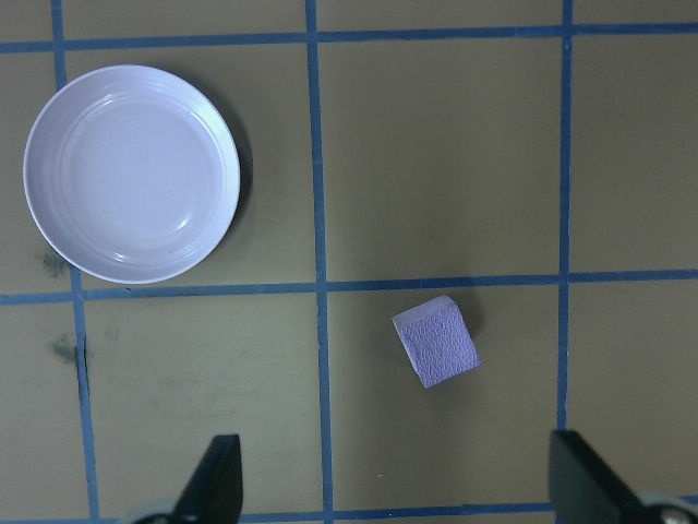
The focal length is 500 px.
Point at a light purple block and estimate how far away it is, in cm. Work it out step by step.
Pixel: (432, 330)
Edge pixels: (421, 305), (452, 376)
Size in pixels = √((452 − 421)² + (376 − 305)²) = 77 px
True size ≈ 7.0 cm
Depth = focal length × true size / size in pixels = 500 × 7.0 / 77 = 45.5 cm
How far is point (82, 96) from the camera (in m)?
0.464
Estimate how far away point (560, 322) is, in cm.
50.5
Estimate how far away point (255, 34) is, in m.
0.479
